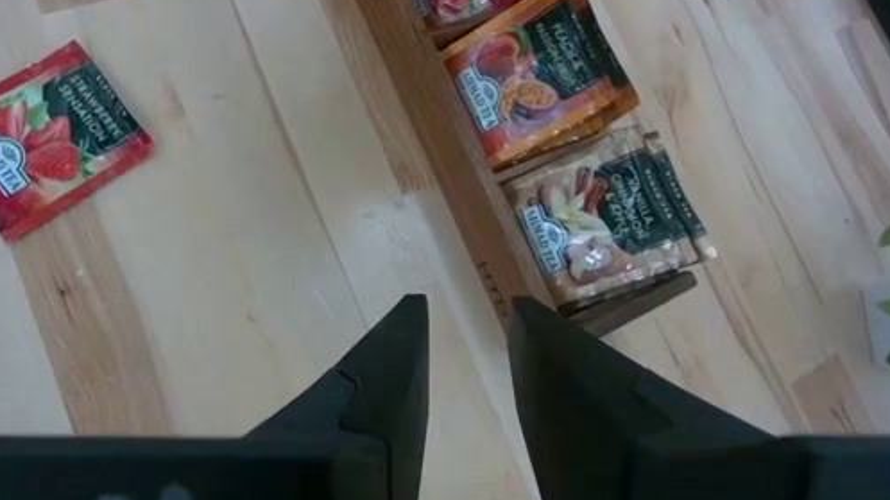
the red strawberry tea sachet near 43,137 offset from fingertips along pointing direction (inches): 6
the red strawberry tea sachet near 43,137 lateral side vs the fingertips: left
